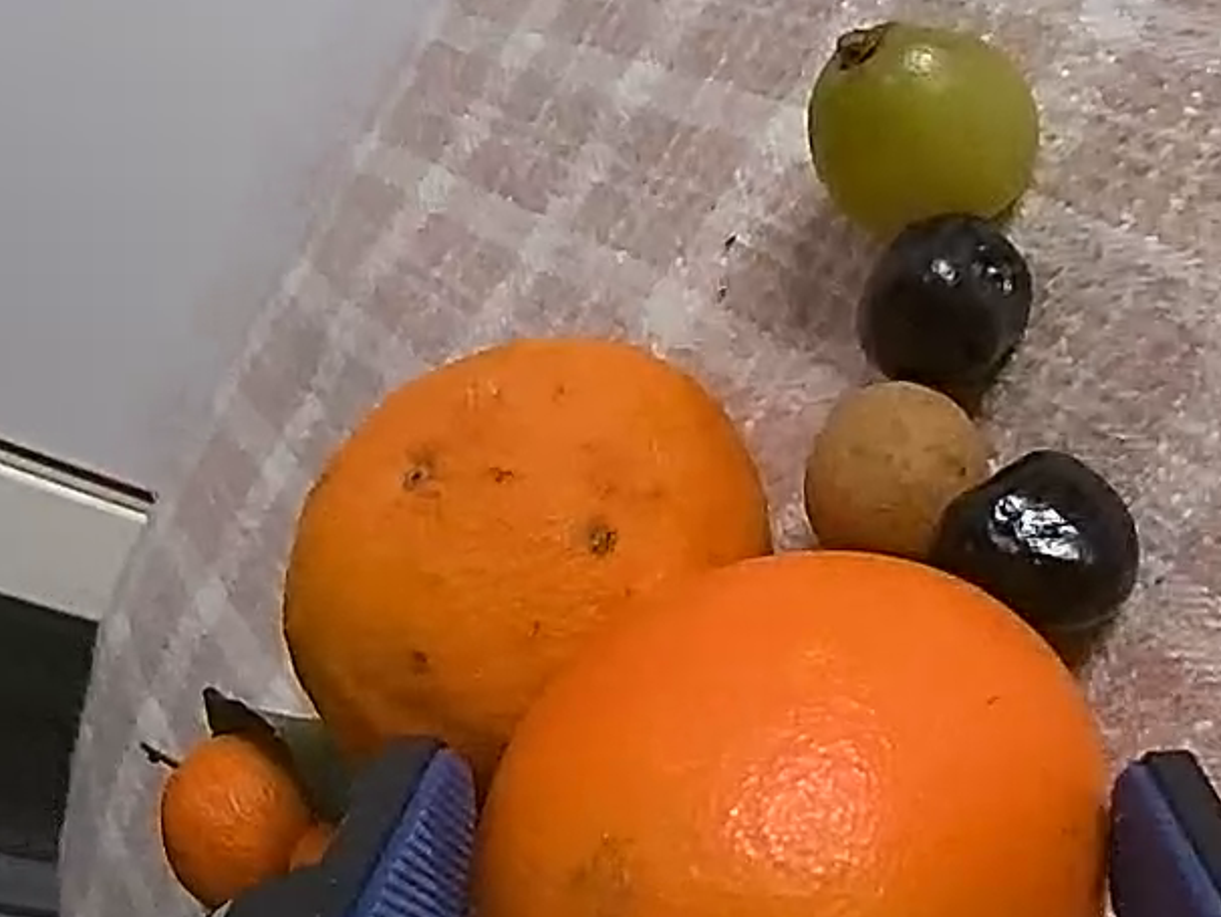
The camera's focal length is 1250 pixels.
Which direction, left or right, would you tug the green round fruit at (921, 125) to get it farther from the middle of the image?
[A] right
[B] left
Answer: A
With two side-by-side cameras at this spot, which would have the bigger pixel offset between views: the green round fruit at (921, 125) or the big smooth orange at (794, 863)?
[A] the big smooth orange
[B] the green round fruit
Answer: A
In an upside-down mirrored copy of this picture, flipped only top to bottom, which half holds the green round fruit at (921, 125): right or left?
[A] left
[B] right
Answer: B
